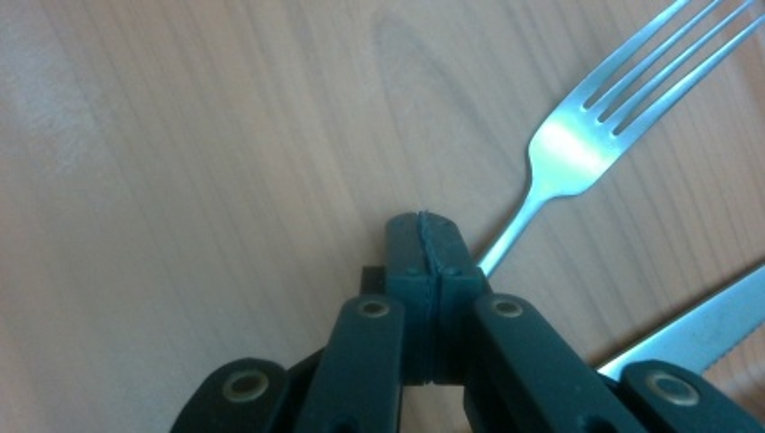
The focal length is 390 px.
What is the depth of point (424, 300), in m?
0.074
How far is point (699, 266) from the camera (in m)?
0.120
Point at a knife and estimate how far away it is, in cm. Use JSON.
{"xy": [708, 331], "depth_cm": 11.6}
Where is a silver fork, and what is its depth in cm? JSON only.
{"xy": [580, 139], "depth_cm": 11.6}
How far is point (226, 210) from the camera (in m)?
0.108
